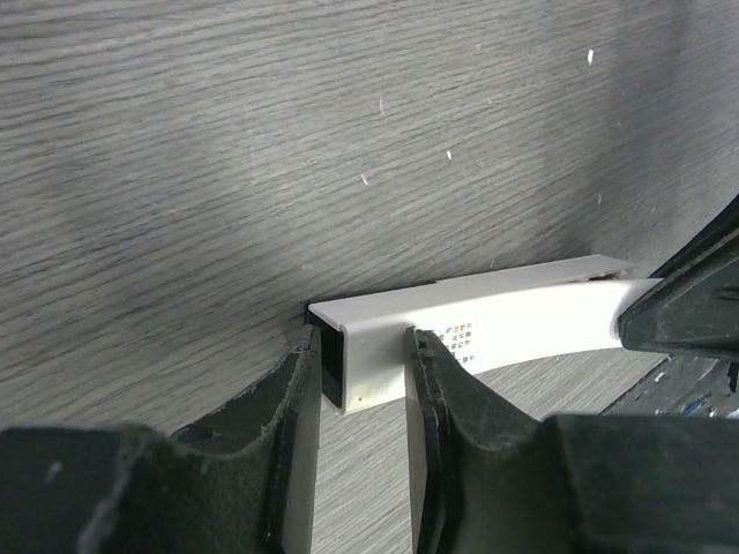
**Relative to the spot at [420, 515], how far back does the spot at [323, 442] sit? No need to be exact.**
The spot at [323, 442] is farther by 8 centimetres.

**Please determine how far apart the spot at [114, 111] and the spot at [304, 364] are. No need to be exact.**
My estimate is 7 centimetres.

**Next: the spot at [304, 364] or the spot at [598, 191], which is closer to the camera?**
Pretty sure it's the spot at [304, 364].

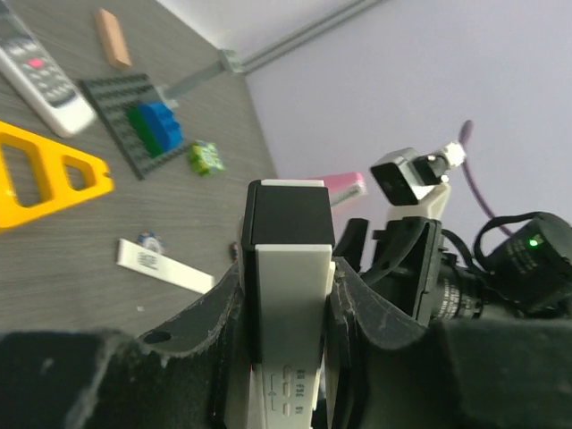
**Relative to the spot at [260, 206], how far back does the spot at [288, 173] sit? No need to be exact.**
The spot at [288, 173] is farther by 85 centimetres.

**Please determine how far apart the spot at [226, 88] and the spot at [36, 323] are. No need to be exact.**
My estimate is 63 centimetres.

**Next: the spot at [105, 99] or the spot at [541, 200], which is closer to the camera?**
Pretty sure it's the spot at [105, 99].

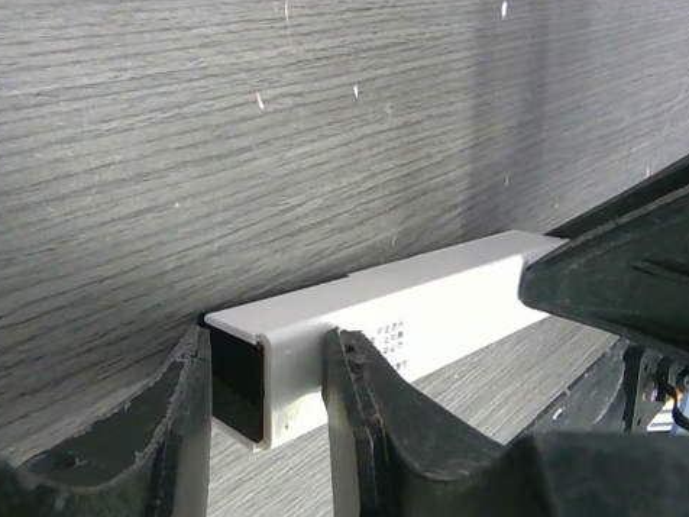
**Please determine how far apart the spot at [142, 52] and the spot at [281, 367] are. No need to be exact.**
My estimate is 7 centimetres.

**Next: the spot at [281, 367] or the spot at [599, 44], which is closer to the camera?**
Pretty sure it's the spot at [281, 367].

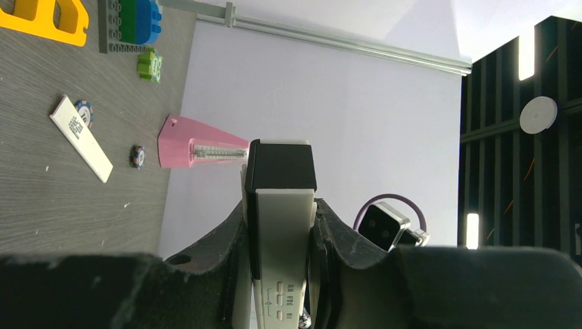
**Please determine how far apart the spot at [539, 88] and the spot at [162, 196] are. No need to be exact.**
My estimate is 254 centimetres.

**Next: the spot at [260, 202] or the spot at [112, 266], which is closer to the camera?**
Pretty sure it's the spot at [112, 266].

